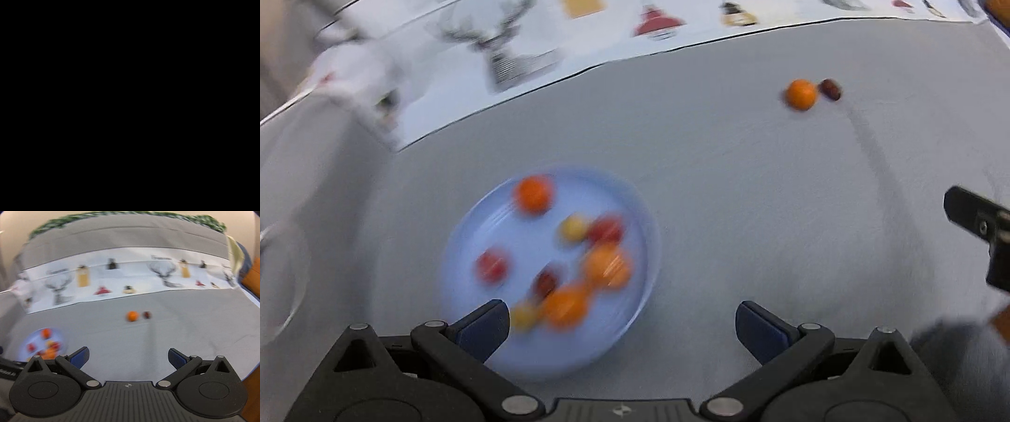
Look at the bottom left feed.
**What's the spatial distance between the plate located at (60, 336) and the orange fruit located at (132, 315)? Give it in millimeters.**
About 260 millimeters

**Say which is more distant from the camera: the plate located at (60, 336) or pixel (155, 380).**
The plate located at (60, 336)

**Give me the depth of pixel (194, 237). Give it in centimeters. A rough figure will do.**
About 58 centimeters

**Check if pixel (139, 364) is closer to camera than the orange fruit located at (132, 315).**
Yes

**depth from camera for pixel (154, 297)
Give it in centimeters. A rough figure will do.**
About 56 centimeters

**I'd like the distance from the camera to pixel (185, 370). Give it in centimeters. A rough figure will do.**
About 7 centimeters

